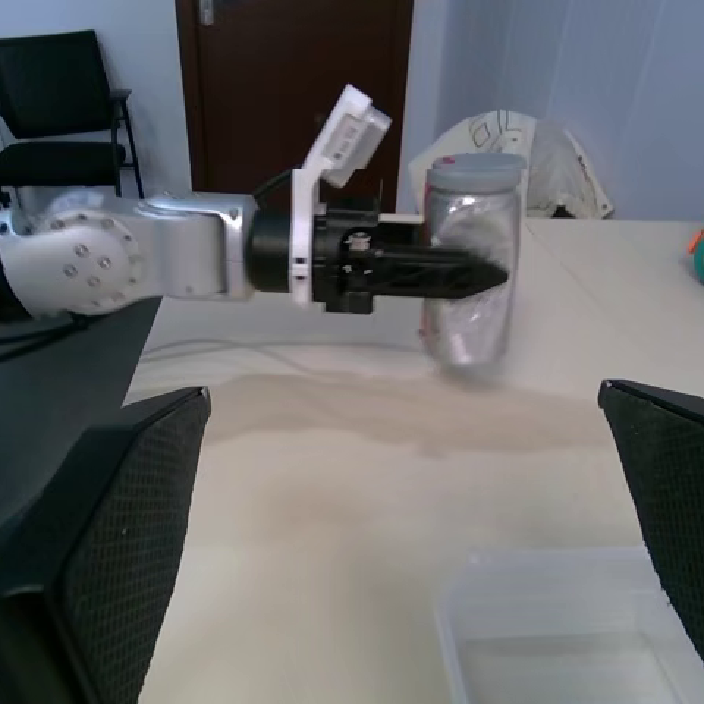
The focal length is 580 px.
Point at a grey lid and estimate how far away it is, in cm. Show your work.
Location: (487, 172)
Opposite edges: (429, 173), (521, 173)
Apparent size = 521 - 429 = 92 px
Physical size: about 4.9 cm
Depth = focal length * physical size / apparent size = 580 * 4.9 / 92 = 30.9 cm
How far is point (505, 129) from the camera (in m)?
1.431
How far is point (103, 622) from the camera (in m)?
0.062
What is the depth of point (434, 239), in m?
0.319
